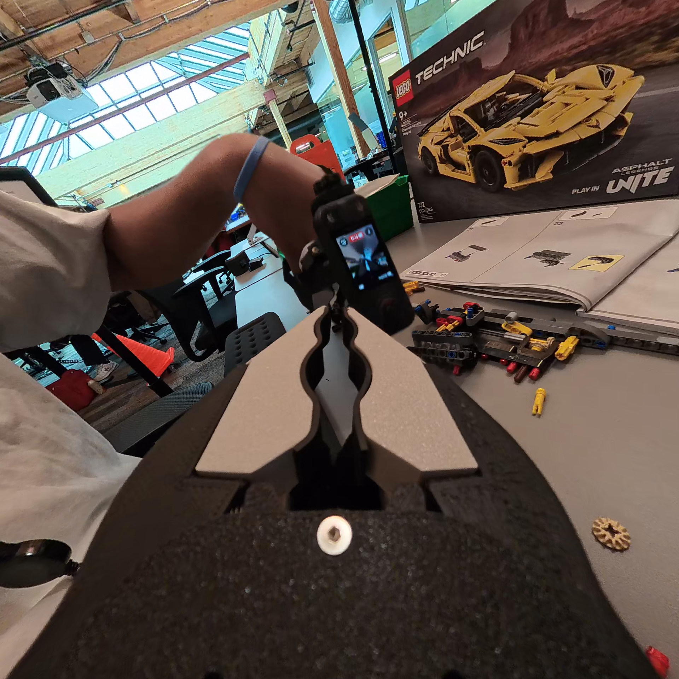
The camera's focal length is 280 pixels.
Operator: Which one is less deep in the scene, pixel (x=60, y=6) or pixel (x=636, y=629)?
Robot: pixel (x=636, y=629)
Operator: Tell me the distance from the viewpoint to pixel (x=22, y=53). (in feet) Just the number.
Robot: 10.8
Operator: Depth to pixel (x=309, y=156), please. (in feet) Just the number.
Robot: 4.4
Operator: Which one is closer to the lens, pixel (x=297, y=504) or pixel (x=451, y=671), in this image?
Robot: pixel (x=451, y=671)
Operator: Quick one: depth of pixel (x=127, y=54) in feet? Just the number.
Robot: 12.0
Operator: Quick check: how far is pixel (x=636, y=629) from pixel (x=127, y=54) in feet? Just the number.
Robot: 19.4
